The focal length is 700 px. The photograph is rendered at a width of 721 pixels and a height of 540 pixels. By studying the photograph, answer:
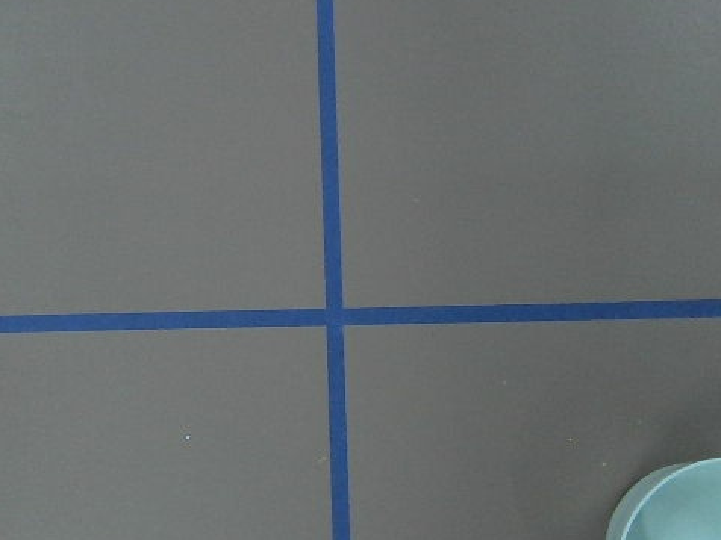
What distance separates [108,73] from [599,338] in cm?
32.7

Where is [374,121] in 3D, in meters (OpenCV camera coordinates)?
(0.008, -0.087, 0.417)

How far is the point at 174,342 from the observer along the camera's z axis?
0.403 meters

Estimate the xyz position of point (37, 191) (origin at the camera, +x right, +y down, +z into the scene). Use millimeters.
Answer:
(-192, -47, 407)

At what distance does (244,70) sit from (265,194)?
7.6 centimetres

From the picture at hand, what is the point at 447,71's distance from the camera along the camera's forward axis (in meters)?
0.421

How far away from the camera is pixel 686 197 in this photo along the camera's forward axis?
16.51 inches

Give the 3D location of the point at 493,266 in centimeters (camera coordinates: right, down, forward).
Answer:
(7.6, -0.2, 41.2)

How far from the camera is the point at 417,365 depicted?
40.7cm

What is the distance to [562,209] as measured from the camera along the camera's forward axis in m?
0.416

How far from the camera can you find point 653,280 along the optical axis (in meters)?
0.415

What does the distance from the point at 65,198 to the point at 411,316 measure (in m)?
0.215

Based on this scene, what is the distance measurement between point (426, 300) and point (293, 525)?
15.0 cm

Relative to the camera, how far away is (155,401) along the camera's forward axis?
0.400 meters

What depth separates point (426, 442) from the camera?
40.3 centimetres

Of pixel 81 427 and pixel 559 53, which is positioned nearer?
pixel 81 427

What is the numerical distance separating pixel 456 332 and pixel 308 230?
10.4 centimetres

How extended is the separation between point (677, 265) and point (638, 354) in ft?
0.185

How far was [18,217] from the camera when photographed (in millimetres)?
406
